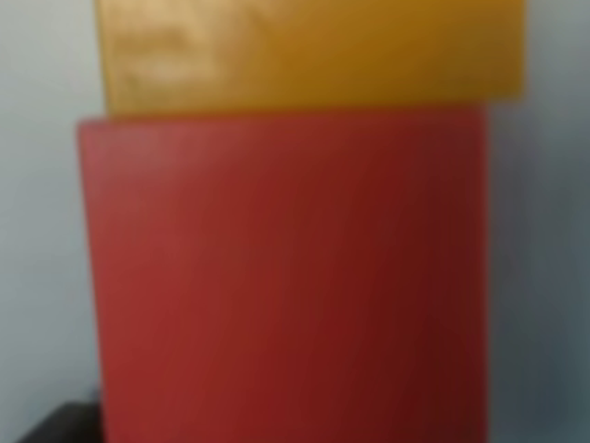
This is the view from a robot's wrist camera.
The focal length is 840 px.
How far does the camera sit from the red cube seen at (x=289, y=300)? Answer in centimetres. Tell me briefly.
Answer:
About 9.0 centimetres.
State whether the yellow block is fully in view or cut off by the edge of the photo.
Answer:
The yellow block is cut off by the top edge of the photo.
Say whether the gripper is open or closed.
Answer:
Can't tell from this view
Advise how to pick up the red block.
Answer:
Grip it by opposite flat sides
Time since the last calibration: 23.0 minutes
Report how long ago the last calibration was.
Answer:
The last calibration was 23.0 minutes ago.
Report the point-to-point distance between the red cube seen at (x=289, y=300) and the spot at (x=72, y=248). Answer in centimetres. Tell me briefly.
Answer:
Looks like 4.5 centimetres.
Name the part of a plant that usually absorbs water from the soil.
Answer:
The roots usually absorb water from the soil.
